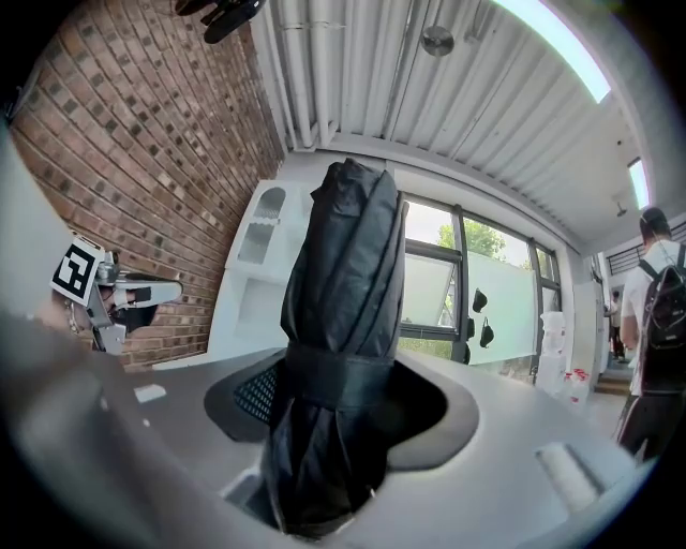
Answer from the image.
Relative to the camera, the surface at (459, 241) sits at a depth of 1.49 meters.
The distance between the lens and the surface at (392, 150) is 1.30 meters.
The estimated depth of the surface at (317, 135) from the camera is 1.21 meters.
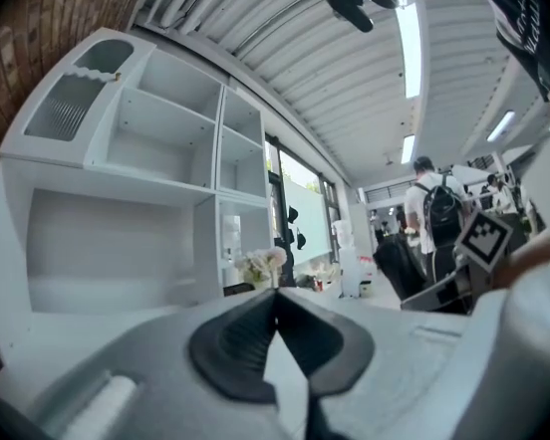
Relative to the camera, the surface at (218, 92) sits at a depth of 0.58 meters.
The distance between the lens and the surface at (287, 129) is 1.79 meters.
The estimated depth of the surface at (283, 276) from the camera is 1.48 meters.
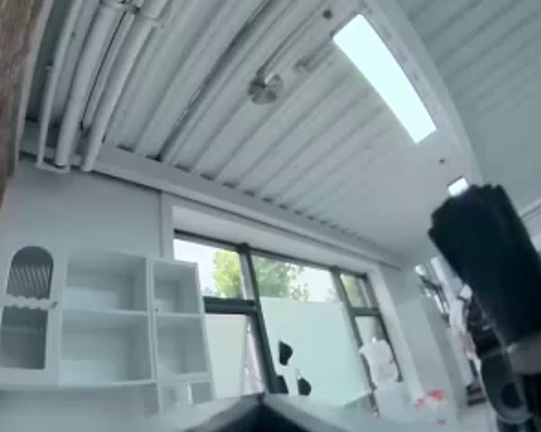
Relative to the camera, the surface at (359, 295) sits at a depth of 3.75 meters.
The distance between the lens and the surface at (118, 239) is 1.60 meters.
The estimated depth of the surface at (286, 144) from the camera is 2.18 meters.
